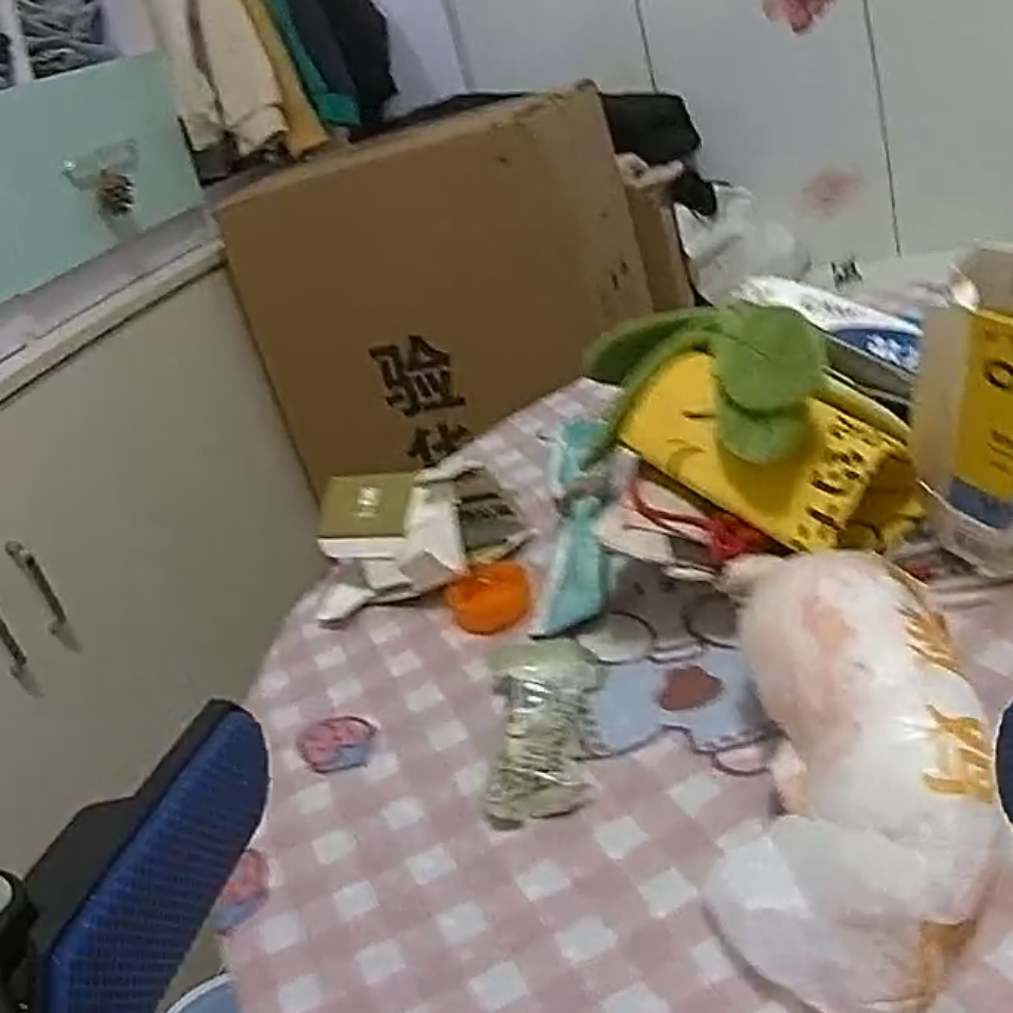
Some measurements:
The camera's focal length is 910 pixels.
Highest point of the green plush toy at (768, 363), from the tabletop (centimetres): 8.7
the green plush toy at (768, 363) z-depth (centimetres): 27.3
